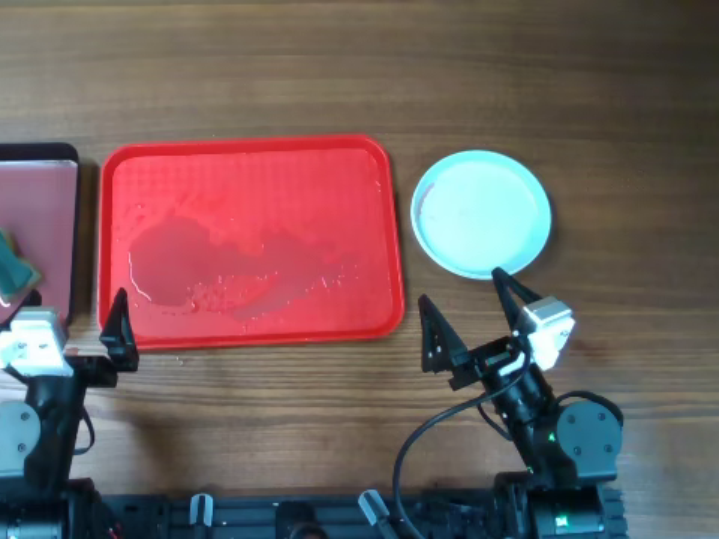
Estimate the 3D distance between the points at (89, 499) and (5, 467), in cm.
15.2
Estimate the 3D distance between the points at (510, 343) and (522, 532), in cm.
17.7
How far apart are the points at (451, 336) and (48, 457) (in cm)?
39.8
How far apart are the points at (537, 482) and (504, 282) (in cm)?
21.2
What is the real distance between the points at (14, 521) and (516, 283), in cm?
55.0
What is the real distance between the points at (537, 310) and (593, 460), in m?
0.18
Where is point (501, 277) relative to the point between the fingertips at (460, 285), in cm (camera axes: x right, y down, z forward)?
4.7, -0.8, 1.0
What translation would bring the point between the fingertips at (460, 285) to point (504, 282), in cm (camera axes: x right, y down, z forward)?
4.9, -0.3, 0.8
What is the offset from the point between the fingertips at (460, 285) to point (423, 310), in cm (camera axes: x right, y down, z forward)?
-4.4, 2.6, -1.7
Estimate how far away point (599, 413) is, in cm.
59.3
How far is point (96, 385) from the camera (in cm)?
73.1
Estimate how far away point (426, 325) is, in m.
0.72
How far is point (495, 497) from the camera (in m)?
0.71
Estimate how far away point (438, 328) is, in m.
0.69
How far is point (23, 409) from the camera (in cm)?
59.5
